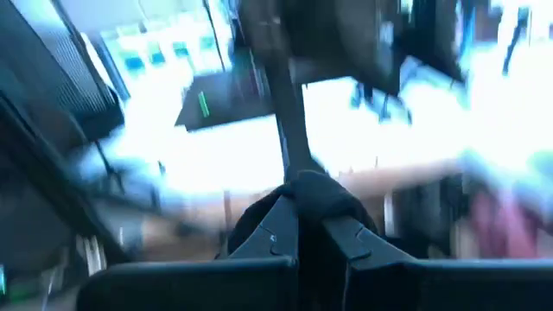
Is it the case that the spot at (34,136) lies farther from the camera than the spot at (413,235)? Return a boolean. false
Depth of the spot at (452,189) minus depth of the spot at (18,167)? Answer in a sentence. The spot at (452,189) sits deeper in the scene than the spot at (18,167), by 10.8 centimetres.
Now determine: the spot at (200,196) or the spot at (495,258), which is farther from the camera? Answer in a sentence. Between the spot at (495,258) and the spot at (200,196), the one that lies farther from the camera is the spot at (200,196).
